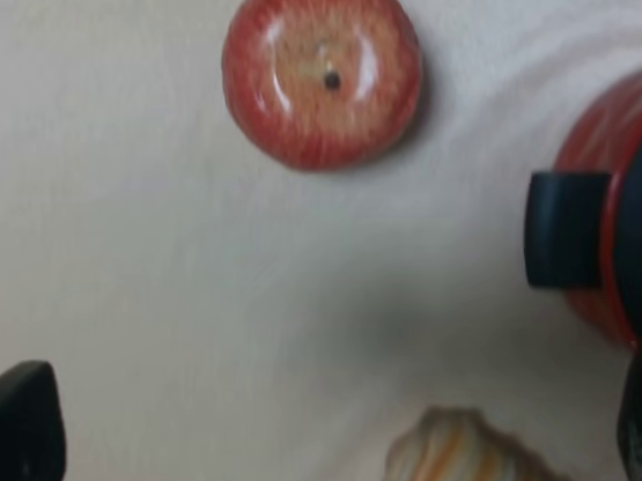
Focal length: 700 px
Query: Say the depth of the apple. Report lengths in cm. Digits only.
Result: 24.5
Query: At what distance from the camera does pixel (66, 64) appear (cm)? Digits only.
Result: 31.0
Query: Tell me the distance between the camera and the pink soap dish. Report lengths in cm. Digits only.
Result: pink soap dish not found
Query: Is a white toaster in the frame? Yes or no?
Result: no
